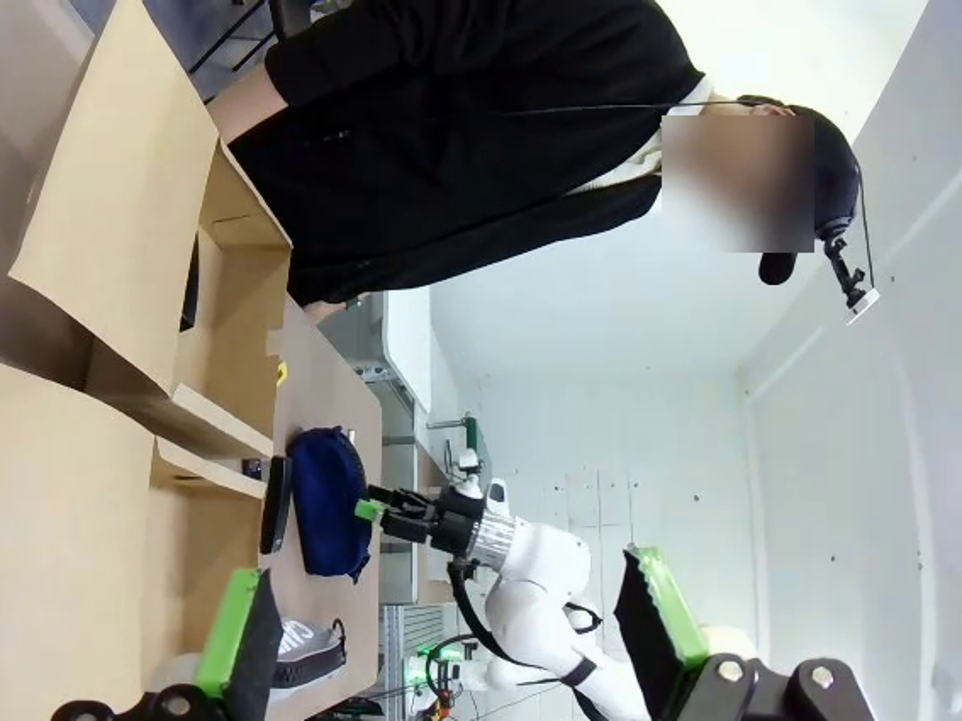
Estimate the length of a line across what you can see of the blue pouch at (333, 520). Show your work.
Actual span ~ 21.7 cm
Edge pixels: (321, 427), (340, 574)
Span in the image = sqrt((340 - 321)**2 + (574 - 427)**2) = 148 px
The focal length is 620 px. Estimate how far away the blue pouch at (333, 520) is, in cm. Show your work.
Distance from the camera = focal length * actual span / span in the image = 620 * 21.7 / 148 = 90.9 cm
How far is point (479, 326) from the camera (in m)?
3.176
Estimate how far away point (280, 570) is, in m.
0.772
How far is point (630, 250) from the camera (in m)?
2.430
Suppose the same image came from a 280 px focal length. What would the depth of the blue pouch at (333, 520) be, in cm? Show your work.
Distance from the camera = focal length * actual span / span in the image = 280 * 21.7 / 148 = 41.1 cm
